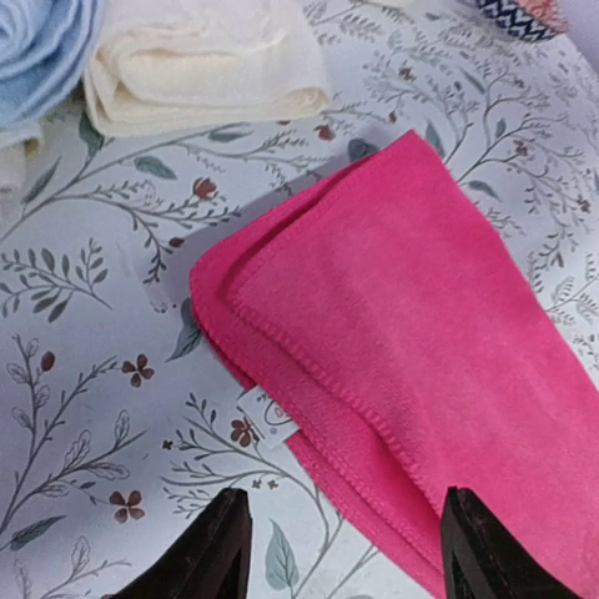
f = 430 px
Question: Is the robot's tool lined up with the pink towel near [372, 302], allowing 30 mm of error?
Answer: yes

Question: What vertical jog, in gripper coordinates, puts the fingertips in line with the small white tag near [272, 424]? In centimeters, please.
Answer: The TCP, moving up or down in the gripper frame to center on the small white tag near [272, 424], needs to go 3.5 cm down.

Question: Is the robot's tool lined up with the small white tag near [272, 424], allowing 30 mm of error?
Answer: no

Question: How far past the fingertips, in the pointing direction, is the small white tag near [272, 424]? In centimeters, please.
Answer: About 6.7 cm.

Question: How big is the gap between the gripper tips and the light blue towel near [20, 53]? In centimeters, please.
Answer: Roughly 18.1 cm.

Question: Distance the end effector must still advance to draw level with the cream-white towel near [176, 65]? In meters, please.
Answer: Around 0.150 m to go.

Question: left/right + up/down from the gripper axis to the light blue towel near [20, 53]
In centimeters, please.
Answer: To line the gripper up with the light blue towel near [20, 53] in its own frame, it should move 11.7 cm left and 12.0 cm up.

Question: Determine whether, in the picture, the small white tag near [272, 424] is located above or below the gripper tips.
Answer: The small white tag near [272, 424] appears above the gripper tips in the picture.

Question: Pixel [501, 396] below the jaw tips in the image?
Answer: No.

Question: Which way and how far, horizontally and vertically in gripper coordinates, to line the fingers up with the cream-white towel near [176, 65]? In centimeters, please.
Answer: In gripper coordinates, pointing the fingers straight at the cream-white towel near [176, 65] calls for a shift of 8.6 cm left and 11.3 cm up.

